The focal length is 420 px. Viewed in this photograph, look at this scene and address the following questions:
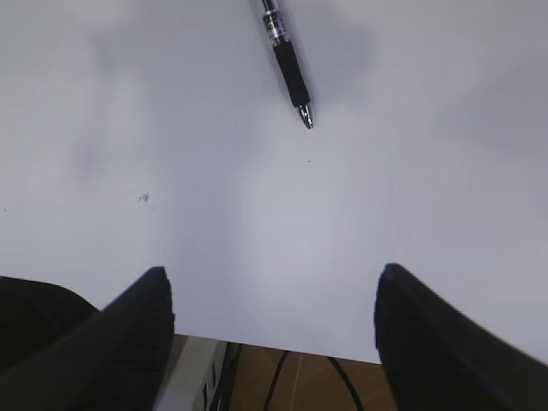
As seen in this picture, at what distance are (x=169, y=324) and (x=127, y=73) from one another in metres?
0.195

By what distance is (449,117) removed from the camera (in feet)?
0.878

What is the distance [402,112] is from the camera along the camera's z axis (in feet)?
0.876

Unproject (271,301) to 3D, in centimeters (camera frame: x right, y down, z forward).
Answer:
(-0.3, 7.9, 29.6)

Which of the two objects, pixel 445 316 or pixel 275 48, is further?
pixel 275 48

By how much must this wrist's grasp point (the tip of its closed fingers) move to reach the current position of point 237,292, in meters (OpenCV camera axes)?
(-0.026, 0.046, 0.173)

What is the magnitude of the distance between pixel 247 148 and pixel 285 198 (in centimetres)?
4.1

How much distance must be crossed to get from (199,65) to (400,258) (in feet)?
0.601

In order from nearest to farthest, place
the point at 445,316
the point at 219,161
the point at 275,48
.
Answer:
the point at 445,316
the point at 275,48
the point at 219,161

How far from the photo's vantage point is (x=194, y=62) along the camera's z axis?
0.261 m

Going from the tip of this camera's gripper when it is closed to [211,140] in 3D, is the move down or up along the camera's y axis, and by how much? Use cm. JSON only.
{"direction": "up", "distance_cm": 5.7}

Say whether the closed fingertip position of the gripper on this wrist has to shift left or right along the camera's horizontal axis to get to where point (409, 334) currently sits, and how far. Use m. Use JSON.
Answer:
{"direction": "right", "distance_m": 0.031}

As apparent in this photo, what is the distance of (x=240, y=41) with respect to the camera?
25.9 cm

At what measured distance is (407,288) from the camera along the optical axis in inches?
3.95

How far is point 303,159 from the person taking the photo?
274mm

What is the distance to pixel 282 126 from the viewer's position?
26.9 centimetres

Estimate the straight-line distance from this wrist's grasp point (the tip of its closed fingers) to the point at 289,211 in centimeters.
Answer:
16.1

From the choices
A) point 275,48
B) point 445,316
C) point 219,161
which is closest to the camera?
point 445,316

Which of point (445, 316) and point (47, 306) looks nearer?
point (445, 316)

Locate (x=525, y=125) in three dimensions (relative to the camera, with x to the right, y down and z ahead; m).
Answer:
(0.158, -0.041, 0.268)

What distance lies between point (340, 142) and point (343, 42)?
6.1cm

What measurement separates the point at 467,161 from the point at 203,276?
19.2 centimetres

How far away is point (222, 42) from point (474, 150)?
0.174m

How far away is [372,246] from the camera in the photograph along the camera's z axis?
286 millimetres

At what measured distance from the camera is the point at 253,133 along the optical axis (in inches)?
10.64

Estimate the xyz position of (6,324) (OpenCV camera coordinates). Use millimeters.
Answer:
(-190, 95, 299)

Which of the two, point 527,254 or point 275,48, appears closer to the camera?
point 275,48
